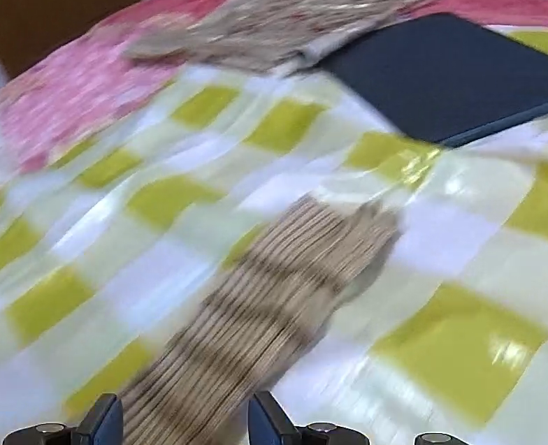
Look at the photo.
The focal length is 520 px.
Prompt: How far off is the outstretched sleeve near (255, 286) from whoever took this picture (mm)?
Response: 251 mm

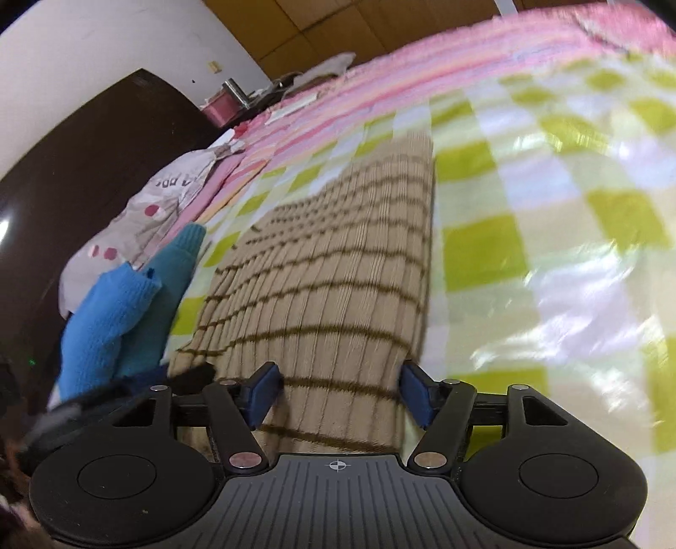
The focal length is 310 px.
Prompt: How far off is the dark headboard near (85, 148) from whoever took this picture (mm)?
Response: 803 mm

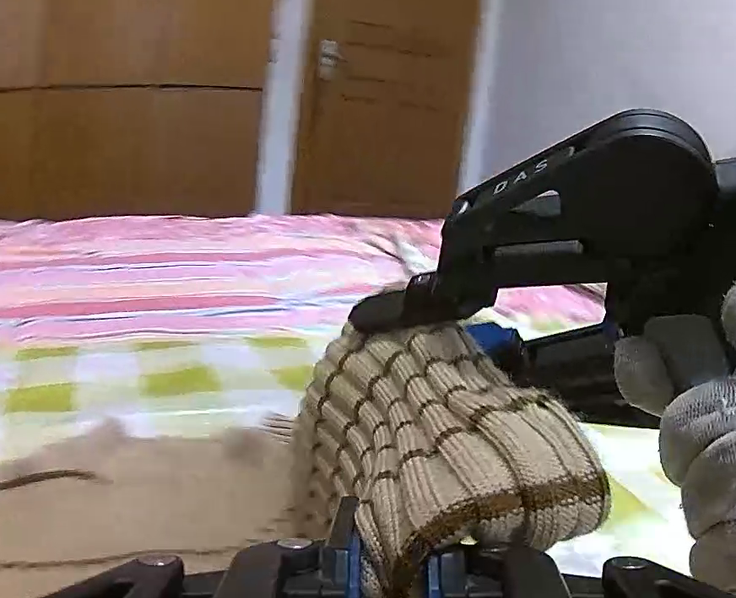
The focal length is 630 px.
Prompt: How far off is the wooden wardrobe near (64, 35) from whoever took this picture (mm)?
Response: 1880 mm

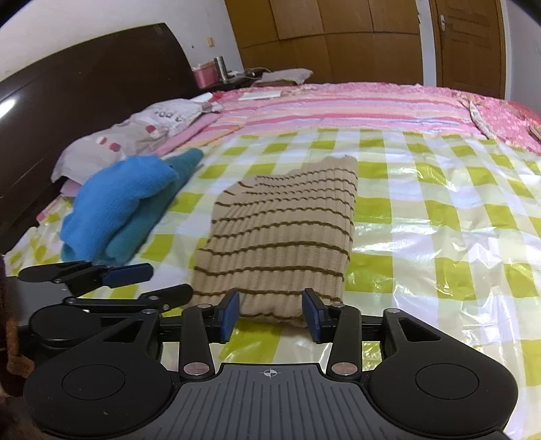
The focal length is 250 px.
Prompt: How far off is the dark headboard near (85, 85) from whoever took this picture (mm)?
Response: 741 mm

